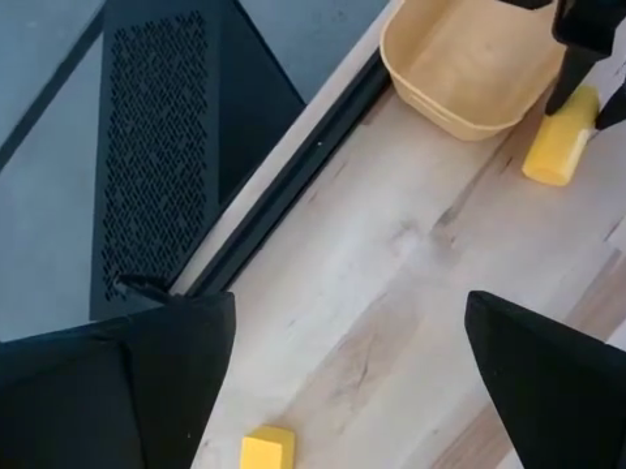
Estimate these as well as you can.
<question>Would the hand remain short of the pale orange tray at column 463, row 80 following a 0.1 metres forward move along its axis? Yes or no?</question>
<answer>yes</answer>
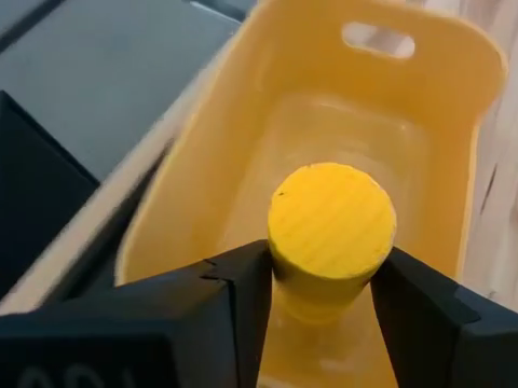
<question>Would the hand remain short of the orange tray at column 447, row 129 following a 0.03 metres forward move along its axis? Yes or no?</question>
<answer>yes</answer>
